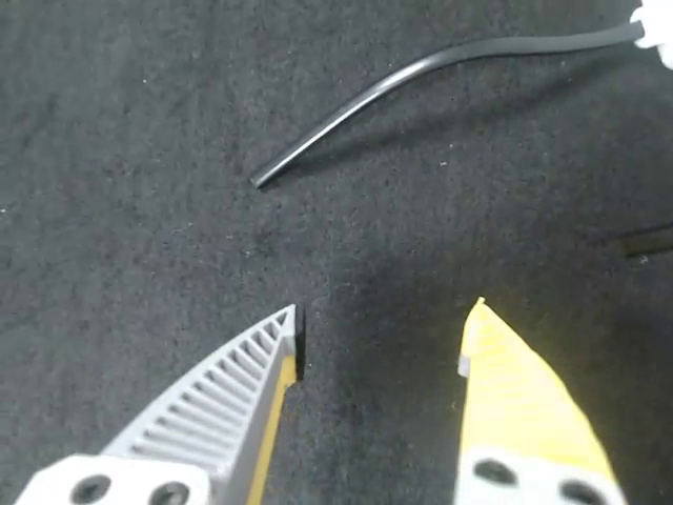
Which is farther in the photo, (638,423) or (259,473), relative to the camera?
(638,423)

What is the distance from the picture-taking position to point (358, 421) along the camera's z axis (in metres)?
0.149

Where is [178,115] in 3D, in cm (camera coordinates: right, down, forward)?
(-4.9, -4.3, 15.9)

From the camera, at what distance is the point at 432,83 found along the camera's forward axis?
15.4 cm

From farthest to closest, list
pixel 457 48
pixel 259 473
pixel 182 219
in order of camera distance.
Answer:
pixel 182 219 > pixel 457 48 > pixel 259 473

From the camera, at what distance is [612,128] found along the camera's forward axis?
0.492 feet

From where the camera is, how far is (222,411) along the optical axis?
8.9 centimetres

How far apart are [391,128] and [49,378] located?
13.7 cm

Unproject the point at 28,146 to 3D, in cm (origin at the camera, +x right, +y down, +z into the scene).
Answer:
(-10.0, -3.3, 16.1)

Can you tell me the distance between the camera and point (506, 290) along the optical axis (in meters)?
0.149

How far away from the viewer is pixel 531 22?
15.4 cm

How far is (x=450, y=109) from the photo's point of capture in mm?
153

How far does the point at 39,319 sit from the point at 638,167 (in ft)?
0.647

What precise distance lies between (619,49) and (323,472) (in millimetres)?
162

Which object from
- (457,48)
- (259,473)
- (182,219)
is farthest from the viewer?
(182,219)

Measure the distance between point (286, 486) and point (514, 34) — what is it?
16.0 centimetres

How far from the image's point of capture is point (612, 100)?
0.150 metres

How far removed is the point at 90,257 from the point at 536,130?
0.149m

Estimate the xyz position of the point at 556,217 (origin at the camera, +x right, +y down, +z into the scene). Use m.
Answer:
(0.072, -0.009, 0.149)

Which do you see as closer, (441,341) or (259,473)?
(259,473)

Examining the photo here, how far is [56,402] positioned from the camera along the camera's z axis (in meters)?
0.156

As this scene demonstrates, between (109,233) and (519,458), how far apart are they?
0.443 ft

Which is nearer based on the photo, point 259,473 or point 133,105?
point 259,473
